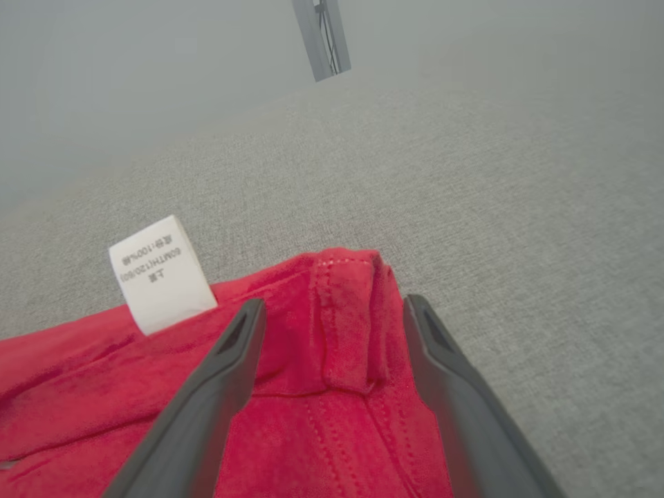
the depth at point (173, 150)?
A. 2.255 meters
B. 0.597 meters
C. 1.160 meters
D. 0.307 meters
D
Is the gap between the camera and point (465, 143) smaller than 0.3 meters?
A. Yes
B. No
A
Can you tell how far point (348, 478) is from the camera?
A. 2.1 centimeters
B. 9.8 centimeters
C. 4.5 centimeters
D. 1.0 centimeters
B
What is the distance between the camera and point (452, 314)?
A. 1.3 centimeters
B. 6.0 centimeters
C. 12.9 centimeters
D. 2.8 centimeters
C
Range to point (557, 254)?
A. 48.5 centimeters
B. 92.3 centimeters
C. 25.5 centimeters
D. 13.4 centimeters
D
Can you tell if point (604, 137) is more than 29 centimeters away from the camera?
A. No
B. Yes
A
